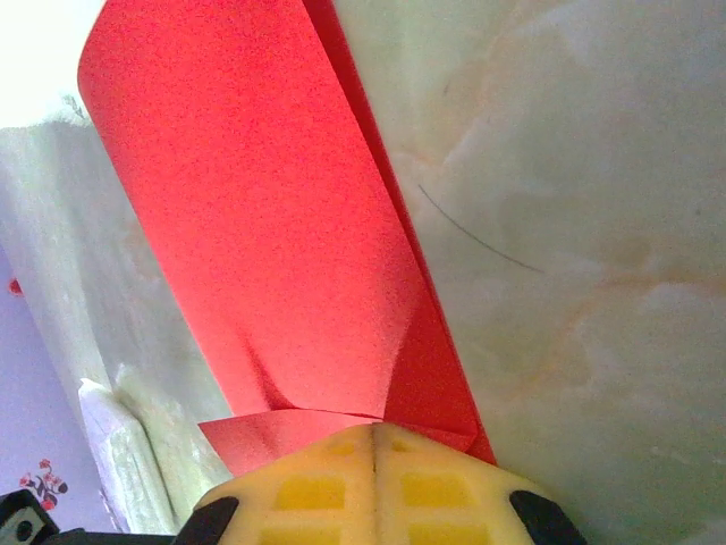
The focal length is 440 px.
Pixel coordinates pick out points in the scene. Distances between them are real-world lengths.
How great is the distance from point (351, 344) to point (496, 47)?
0.191 ft

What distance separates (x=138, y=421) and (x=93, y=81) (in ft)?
0.67

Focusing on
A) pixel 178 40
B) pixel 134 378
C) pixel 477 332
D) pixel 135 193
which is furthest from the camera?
pixel 134 378

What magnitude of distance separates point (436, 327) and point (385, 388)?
21mm

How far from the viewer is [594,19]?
0.145 ft

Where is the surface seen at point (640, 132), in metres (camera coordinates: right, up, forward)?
(0.028, 0.014, 0.045)

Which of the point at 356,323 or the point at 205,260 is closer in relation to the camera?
the point at 356,323

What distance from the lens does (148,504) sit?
27.2 centimetres

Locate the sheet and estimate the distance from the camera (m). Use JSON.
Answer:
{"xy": [261, 204], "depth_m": 0.094}

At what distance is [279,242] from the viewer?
9.4 cm

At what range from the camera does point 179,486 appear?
251 mm

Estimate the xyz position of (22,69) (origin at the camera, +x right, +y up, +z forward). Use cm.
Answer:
(-16.4, 9.7, 20.9)

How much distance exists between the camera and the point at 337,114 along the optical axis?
0.07 m

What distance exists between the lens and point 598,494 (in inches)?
2.41

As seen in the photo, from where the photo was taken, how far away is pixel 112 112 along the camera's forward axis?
135 millimetres

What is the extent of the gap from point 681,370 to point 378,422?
5.6 centimetres

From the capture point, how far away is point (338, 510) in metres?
0.06

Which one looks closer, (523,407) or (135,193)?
(523,407)
